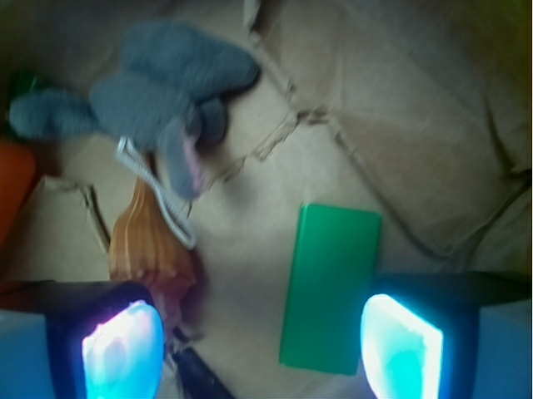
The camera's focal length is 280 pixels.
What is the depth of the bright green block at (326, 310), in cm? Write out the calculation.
Physical span ≈ 6.1 cm
Opposite edges: (317, 370), (342, 208)
Apparent span = √((342 − 317)² + (370 − 208)²) = 164 px
Depth = focal length × physical span / apparent span = 280 × 6.1 / 164 = 10.4 cm
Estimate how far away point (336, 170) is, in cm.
11.5
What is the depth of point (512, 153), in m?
0.095
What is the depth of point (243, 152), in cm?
12.1
